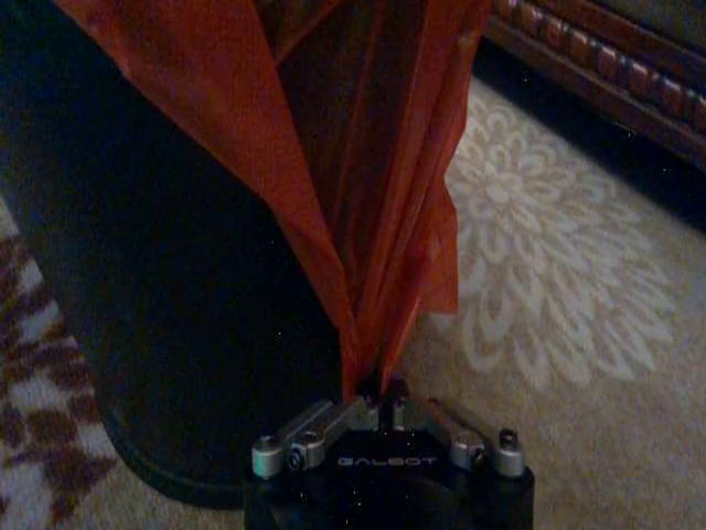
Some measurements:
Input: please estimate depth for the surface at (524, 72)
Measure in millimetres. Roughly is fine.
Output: 746 mm
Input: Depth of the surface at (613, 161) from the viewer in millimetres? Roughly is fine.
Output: 600 mm
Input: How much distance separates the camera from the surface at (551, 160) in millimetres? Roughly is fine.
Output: 565 mm
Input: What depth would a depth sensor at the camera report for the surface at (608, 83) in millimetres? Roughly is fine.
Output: 488 mm
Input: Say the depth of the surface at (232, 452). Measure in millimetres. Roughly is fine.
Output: 205 mm
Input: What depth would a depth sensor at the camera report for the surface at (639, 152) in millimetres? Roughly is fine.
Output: 633 mm
